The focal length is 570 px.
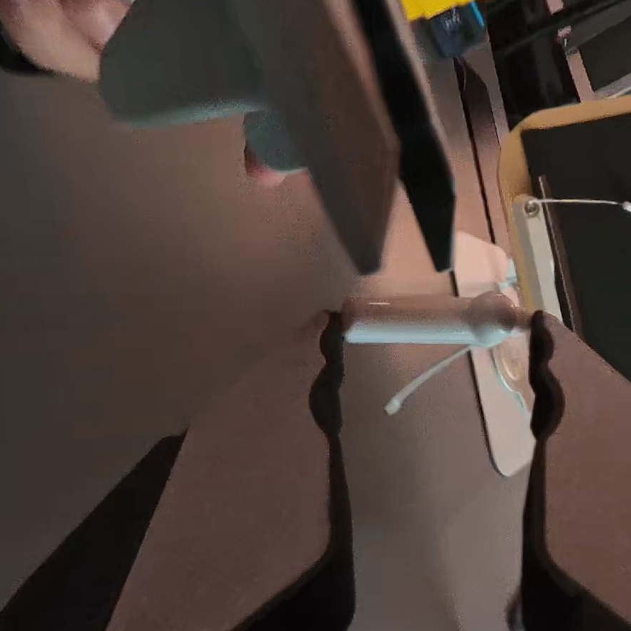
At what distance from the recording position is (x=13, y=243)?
0.208 metres

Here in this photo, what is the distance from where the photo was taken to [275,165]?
19.4cm

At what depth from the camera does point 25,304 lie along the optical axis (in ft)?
0.671

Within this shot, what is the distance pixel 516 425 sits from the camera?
20.20 inches

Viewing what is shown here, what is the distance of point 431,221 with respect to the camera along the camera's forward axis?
169 millimetres

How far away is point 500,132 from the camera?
729mm

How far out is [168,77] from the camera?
0.136 meters
